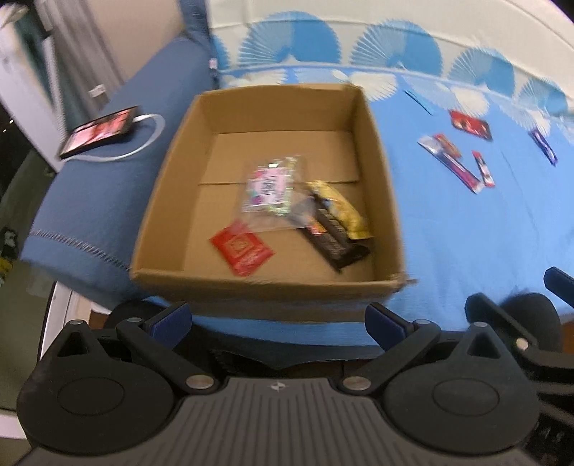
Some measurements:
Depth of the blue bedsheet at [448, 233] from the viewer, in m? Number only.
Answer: 0.368
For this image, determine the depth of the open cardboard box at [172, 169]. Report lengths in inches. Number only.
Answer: 13.3
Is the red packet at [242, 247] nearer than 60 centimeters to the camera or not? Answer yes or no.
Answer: yes
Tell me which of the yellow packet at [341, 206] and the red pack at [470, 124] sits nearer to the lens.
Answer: yellow packet
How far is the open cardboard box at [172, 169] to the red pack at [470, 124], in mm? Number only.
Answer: 650
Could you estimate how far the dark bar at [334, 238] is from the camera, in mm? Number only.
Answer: 338
